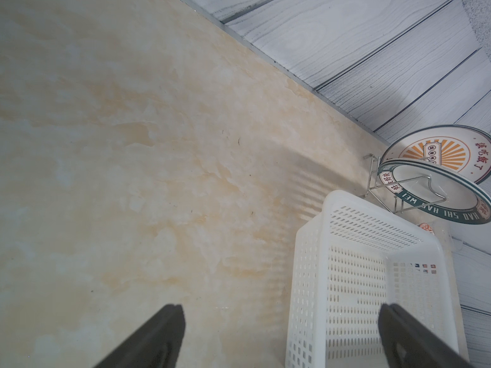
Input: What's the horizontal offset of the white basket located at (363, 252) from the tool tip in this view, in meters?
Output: 0.18 m right
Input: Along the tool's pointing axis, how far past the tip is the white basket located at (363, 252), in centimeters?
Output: 27 cm
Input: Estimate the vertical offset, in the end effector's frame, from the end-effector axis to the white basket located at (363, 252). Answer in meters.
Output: 0.22 m down
